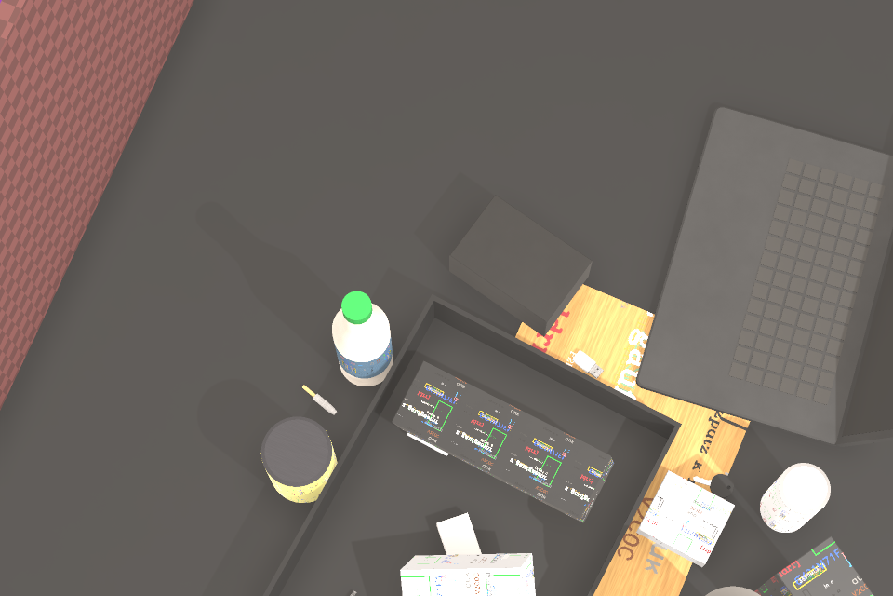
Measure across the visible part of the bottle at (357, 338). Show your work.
True size ≈ 5.8 cm
Edges: (334, 342), (389, 334)
Apparent size = √((389 - 334)² + (342 - 334)²) = 56 px
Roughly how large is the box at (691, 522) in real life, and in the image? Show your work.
True size ≈ 7.8 cm
Edges: (652, 501), (718, 536)
Apparent size = √((718 - 652)² + (536 - 501)²) = 75 px
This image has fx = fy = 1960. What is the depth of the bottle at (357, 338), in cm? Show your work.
Depth = focal length × true size / apparent size = 1960 × 5.8 / 56 = 203.0 cm
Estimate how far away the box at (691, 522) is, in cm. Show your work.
Depth = focal length × true size / apparent size = 1960 × 7.8 / 75 = 203.8 cm
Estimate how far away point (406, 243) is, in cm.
220.6
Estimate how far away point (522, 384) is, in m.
2.158
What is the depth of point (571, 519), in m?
2.118
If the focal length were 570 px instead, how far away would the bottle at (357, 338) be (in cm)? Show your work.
Depth = focal length × true size / apparent size = 570 × 5.8 / 56 = 59.0 cm
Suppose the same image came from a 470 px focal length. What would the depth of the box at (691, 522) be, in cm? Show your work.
Depth = focal length × true size / apparent size = 470 × 7.8 / 75 = 48.9 cm
